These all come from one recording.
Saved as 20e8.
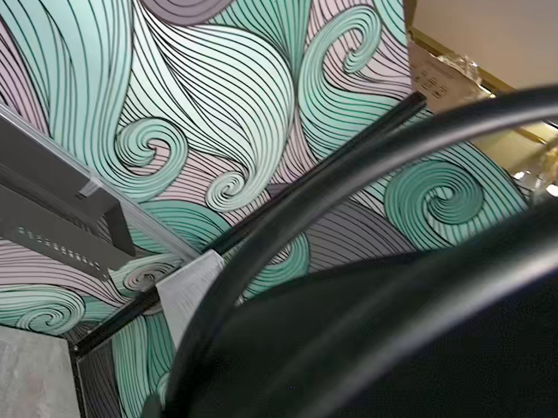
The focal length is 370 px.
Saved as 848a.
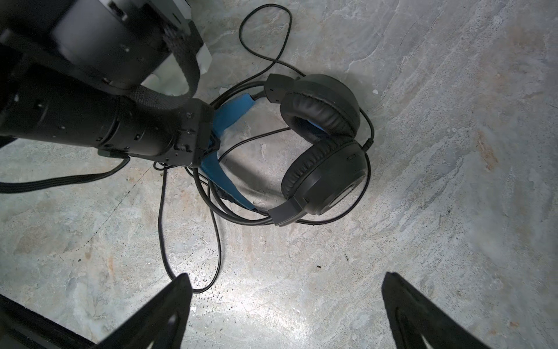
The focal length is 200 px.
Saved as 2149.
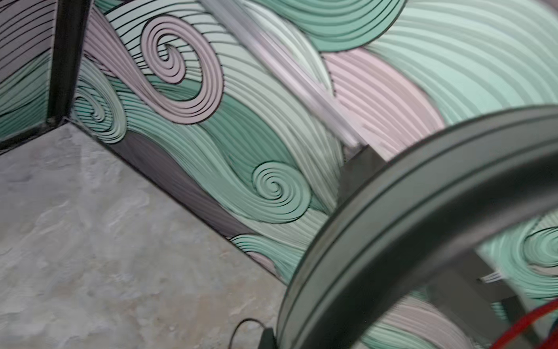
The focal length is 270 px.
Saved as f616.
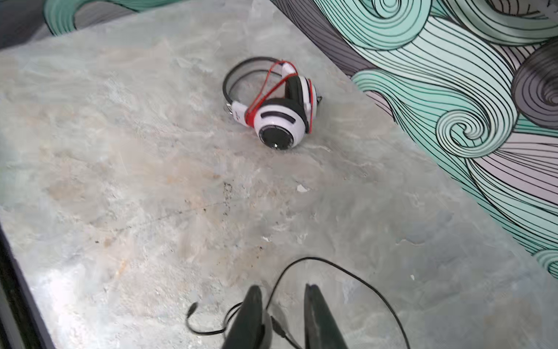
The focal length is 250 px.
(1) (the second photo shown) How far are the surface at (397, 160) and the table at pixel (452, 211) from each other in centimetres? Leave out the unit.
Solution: 9.5
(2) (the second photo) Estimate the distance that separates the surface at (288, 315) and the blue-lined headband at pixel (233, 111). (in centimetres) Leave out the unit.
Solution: 27.3
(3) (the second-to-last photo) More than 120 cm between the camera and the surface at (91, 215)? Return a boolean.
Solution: False
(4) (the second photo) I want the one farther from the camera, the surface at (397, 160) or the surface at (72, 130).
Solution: surface at (397, 160)
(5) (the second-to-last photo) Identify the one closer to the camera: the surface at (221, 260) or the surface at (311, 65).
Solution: surface at (311, 65)
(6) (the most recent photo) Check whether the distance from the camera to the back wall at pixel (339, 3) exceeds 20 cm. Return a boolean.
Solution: True
